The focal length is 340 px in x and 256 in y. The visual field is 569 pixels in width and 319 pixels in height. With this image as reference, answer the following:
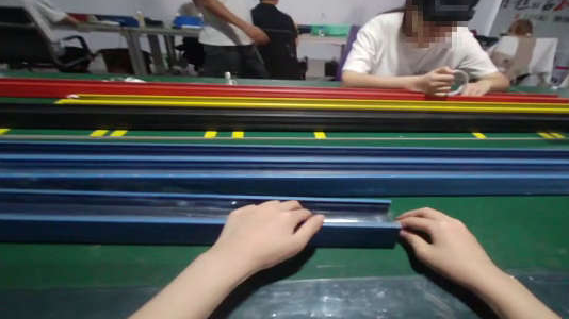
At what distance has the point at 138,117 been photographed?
0.797m

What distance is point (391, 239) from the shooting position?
372mm

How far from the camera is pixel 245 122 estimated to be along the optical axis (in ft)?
2.535

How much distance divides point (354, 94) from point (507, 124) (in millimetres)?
419

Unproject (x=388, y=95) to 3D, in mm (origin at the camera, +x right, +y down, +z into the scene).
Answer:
(295, -243, 924)

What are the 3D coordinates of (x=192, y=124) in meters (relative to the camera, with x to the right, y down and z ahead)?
(-0.196, -0.102, 0.775)

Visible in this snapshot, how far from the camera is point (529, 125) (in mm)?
819

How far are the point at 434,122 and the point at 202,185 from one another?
0.600 m

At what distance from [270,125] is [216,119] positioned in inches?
4.91

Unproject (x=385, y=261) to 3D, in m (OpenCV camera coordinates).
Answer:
(0.112, 0.149, 0.356)

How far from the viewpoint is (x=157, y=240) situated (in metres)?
0.405

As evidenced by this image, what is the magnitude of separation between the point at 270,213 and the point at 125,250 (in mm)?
178

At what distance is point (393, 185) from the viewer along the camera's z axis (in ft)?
1.551

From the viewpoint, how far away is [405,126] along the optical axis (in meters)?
0.779

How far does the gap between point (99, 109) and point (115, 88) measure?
0.157 meters

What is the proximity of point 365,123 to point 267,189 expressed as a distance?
16.21 inches

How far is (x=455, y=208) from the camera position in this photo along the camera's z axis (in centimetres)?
46.1

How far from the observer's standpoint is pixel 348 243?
14.78 inches
